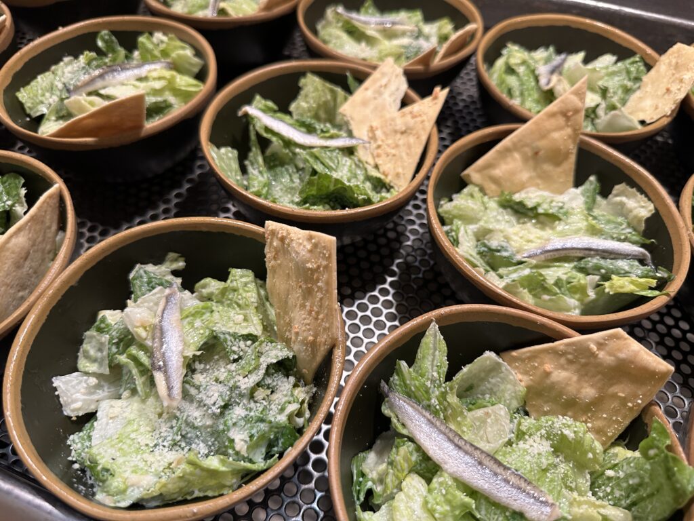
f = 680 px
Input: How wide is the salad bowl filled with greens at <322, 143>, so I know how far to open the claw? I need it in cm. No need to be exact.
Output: 12
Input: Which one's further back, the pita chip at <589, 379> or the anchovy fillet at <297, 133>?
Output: anchovy fillet
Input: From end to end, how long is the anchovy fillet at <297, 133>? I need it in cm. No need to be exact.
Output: 7
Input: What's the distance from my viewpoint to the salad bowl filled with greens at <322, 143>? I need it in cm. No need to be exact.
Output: 35
